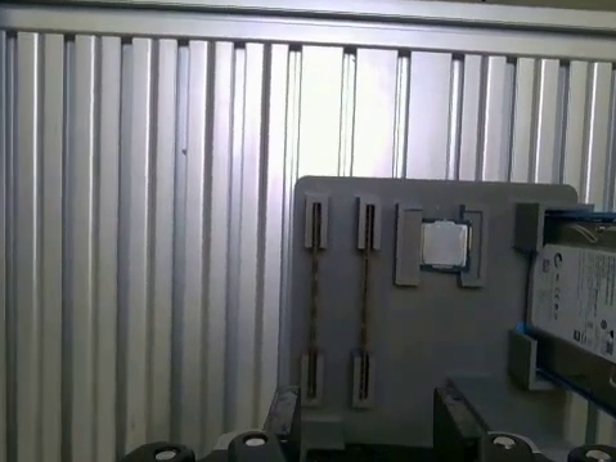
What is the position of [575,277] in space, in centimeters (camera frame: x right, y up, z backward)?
(16.1, -2.8, -29.7)

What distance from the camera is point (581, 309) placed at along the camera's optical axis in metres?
0.29

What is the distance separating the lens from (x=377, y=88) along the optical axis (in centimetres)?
36.6

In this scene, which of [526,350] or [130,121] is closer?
[526,350]

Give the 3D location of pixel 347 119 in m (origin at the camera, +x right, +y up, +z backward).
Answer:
(0.029, 0.081, -0.368)

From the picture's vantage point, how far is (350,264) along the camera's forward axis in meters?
0.36

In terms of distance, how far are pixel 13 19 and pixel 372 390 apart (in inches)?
14.32

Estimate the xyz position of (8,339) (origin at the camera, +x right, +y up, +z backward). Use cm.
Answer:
(-22.1, -8.0, -38.0)

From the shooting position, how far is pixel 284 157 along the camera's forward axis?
369 mm

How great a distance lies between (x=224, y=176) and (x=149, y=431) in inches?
7.72

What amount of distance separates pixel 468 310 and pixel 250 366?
6.49 inches

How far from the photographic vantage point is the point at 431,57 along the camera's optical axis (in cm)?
36.5

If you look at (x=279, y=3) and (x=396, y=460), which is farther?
(x=279, y=3)

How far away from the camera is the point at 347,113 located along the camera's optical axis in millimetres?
368

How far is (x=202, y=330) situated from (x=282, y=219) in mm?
100

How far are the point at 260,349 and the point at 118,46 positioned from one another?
0.786ft

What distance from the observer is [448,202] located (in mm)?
361

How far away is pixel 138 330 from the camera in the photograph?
0.37 m

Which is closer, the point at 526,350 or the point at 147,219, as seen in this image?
the point at 526,350

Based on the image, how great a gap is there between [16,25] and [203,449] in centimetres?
33.4

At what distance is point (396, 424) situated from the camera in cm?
36.7
